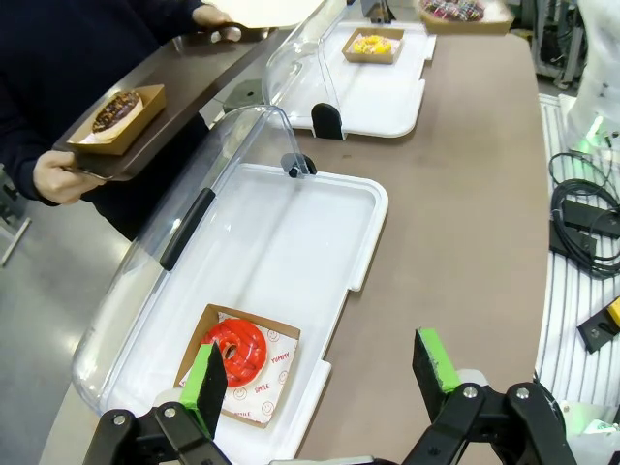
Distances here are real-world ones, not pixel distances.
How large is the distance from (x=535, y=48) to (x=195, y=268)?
2.407 m

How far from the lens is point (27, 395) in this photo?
1492 mm

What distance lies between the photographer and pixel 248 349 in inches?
16.23

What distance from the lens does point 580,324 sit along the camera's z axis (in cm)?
48.3

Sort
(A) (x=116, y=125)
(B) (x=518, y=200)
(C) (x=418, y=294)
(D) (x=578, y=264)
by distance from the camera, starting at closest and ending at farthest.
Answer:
(A) (x=116, y=125) < (C) (x=418, y=294) < (B) (x=518, y=200) < (D) (x=578, y=264)

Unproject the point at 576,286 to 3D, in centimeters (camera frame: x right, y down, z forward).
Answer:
(50.5, 9.3, 52.2)

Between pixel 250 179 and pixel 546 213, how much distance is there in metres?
0.505

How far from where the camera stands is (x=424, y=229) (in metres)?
0.495

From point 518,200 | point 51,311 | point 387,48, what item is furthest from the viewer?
point 51,311

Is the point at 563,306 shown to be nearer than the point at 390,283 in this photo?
No

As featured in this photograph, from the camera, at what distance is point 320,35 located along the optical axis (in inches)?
29.96

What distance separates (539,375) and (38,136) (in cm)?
93.8

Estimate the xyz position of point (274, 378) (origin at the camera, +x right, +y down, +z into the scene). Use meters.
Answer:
(-0.044, 0.177, 0.416)

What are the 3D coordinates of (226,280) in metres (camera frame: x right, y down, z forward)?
(-0.125, 0.065, 0.516)

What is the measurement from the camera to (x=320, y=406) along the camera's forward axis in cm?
39.6

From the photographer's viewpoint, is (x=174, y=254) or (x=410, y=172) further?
(x=410, y=172)

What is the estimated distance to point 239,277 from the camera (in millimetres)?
514

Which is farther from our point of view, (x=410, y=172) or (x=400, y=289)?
(x=410, y=172)

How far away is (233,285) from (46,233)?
2591 mm

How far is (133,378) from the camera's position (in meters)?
0.457

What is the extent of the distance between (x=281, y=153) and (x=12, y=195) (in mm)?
3536

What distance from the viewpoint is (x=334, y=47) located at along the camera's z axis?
31.75 inches

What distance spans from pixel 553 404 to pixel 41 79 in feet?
3.211
